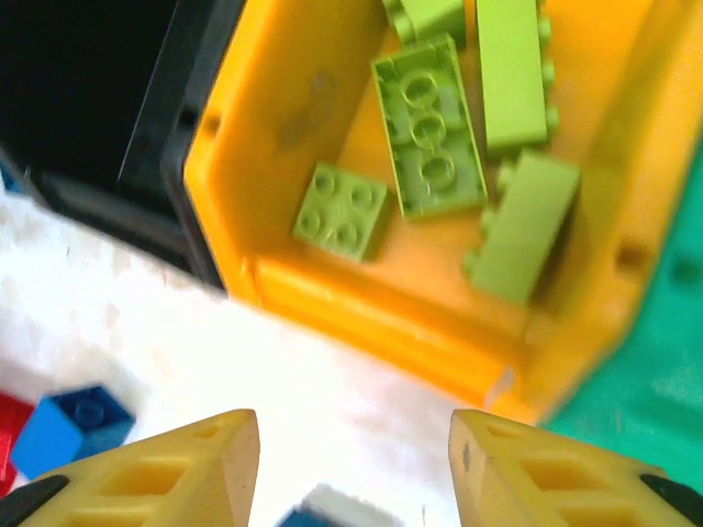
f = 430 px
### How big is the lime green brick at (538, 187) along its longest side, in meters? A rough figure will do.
0.05 m

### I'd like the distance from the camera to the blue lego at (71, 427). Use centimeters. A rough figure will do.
20 cm

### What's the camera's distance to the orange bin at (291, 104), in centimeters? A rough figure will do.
15 cm

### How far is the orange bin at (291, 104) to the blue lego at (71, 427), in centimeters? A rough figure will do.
18 cm

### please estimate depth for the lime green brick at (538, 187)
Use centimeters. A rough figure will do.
14 cm

